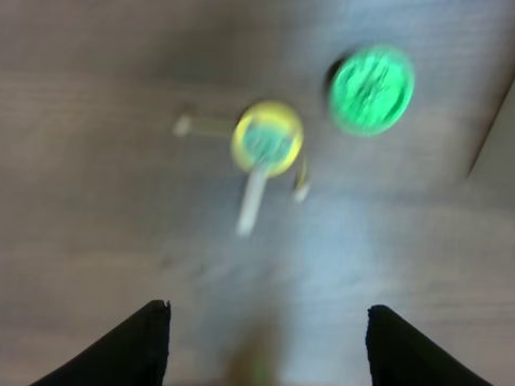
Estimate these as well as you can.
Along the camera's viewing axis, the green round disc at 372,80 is 0.223 m out.
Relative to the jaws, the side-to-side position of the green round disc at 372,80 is 0.065 m to the right.
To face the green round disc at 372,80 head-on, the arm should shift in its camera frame up.
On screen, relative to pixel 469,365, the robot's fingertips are higher.
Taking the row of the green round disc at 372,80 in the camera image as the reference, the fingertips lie below it.
